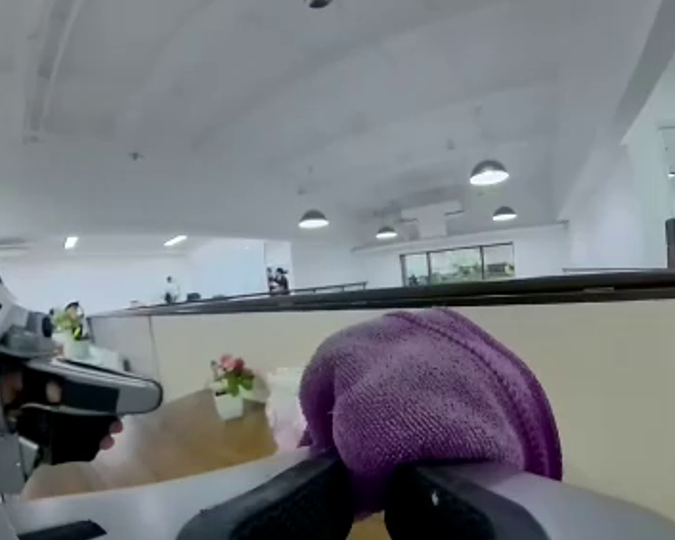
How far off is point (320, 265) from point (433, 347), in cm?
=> Approximately 629.8cm.
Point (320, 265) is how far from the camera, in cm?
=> Approximately 638.1cm.
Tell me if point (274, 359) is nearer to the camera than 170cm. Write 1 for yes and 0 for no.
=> 1
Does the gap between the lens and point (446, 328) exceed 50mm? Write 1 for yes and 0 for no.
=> 1
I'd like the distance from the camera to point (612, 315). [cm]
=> Approximately 30.8cm.
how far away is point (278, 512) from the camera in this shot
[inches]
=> Approximately 2.3in.
